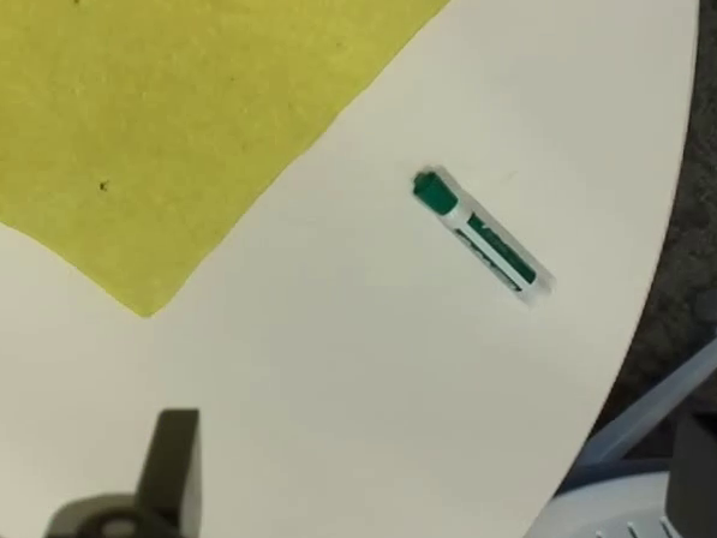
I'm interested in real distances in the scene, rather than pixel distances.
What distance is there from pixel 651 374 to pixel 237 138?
1.23 meters

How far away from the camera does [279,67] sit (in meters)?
0.52

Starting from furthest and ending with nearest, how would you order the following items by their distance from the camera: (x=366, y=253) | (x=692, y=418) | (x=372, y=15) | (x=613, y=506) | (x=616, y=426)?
1. (x=616, y=426)
2. (x=613, y=506)
3. (x=366, y=253)
4. (x=372, y=15)
5. (x=692, y=418)

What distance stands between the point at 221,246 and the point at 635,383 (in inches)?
46.81

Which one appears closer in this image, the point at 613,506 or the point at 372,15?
the point at 372,15

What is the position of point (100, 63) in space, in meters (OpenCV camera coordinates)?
(-0.149, -0.118, 0.502)

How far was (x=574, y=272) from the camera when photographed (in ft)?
1.96

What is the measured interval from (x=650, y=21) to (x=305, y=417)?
1.096ft

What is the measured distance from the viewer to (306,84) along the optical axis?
522 mm

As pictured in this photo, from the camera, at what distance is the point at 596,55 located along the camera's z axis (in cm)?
53.6

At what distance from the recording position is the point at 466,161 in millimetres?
555

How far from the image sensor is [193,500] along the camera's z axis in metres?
0.14

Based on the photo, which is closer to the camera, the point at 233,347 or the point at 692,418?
the point at 692,418

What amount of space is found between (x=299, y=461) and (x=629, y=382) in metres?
1.06

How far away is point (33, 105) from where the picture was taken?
0.51m

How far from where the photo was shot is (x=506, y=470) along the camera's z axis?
0.67 meters

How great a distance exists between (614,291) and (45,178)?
375 millimetres

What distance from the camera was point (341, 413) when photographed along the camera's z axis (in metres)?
0.63

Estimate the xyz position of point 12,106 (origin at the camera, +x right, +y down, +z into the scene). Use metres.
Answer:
(-0.203, -0.095, 0.505)

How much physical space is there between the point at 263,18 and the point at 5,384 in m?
0.30

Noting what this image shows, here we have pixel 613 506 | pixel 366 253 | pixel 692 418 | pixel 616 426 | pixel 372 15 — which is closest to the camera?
pixel 692 418

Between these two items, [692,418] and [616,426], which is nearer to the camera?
[692,418]

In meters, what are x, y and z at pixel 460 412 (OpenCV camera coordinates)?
(0.073, 0.104, 0.640)
